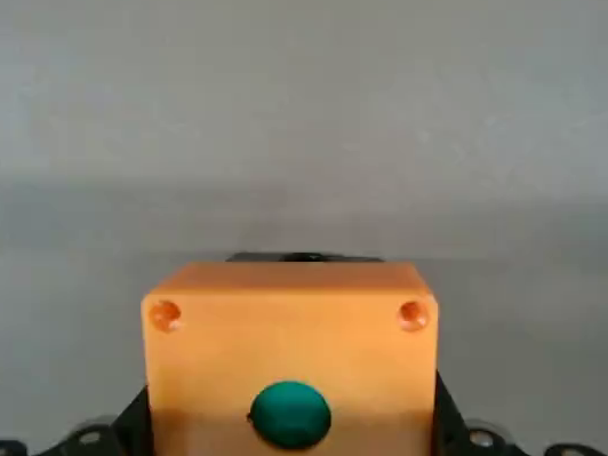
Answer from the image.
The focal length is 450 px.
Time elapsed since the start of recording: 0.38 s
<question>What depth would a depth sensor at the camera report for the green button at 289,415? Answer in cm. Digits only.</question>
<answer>11.8</answer>
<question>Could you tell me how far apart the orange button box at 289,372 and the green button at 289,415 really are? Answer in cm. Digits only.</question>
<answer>1.3</answer>
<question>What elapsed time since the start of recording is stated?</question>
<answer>0.38 s</answer>
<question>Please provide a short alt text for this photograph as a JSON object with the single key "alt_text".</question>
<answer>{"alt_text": "An orange box-like object with a round green part on its front, against a plain grey background."}</answer>
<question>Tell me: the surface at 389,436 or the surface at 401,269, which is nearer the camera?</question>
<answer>surface at 389,436</answer>
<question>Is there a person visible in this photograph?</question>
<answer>No, there is no person visible in the photograph.</answer>
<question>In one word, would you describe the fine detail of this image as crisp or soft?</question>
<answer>Soft</answer>
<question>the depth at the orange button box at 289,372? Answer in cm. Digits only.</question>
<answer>11.6</answer>
